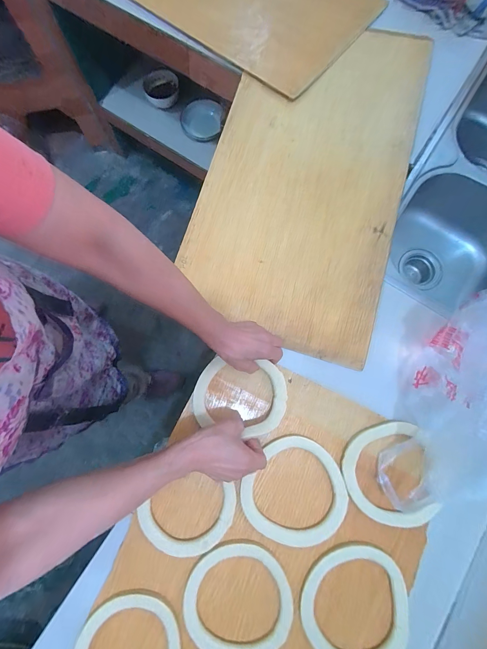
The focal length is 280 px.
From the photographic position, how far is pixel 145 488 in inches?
13.60

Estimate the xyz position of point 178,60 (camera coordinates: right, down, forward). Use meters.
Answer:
(-0.174, -0.702, 0.714)

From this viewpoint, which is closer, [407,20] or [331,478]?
[331,478]

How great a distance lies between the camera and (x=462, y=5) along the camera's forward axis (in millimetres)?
711

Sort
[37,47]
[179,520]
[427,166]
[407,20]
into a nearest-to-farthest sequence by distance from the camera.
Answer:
[179,520] → [427,166] → [407,20] → [37,47]

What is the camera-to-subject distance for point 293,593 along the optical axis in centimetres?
47.2

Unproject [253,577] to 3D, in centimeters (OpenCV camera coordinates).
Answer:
(1.4, 40.9, 48.4)

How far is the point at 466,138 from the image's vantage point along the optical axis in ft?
3.21

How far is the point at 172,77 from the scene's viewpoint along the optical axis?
3.639 feet

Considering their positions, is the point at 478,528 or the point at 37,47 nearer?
the point at 478,528

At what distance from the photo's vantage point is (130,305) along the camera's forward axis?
130.0cm

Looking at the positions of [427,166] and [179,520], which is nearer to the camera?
[179,520]

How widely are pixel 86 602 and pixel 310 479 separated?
43.3 cm

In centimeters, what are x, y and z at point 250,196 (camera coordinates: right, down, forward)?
(1.2, -27.8, 60.2)

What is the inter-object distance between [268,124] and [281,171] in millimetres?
138

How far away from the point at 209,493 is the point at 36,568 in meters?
0.27

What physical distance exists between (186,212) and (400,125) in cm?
104.6

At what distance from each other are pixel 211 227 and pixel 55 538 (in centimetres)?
52.4

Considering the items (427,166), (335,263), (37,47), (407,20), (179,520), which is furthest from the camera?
(37,47)

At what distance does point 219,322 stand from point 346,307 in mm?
271

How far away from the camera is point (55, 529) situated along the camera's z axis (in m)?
0.28

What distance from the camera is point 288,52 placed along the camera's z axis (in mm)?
708

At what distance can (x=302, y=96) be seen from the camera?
2.159 ft
